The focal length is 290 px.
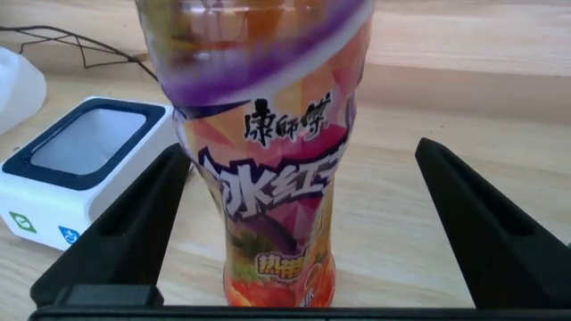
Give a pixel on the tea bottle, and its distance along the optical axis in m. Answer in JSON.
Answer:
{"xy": [267, 178], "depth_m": 0.085}

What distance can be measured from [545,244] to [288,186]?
0.067 metres

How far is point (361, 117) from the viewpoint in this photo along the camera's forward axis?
1.150 ft

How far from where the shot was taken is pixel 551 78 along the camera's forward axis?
39.4cm

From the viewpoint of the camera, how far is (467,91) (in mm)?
382

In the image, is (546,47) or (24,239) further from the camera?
(546,47)

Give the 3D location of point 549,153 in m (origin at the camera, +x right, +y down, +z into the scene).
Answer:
(0.255, -0.008, 0.282)

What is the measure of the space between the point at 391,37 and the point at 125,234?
1.506 ft

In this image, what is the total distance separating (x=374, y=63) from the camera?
46.2 centimetres

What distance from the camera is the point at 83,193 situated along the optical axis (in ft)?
0.610

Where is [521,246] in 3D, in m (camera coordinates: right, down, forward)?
(0.059, 0.021, 0.072)

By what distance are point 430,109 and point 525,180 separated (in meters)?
0.130

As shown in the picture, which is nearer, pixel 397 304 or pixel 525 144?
pixel 397 304

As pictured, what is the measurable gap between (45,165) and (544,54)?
56.8 centimetres

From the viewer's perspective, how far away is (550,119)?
32.2cm

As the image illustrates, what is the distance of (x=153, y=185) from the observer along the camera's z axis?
0.094 metres

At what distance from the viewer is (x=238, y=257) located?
123 millimetres
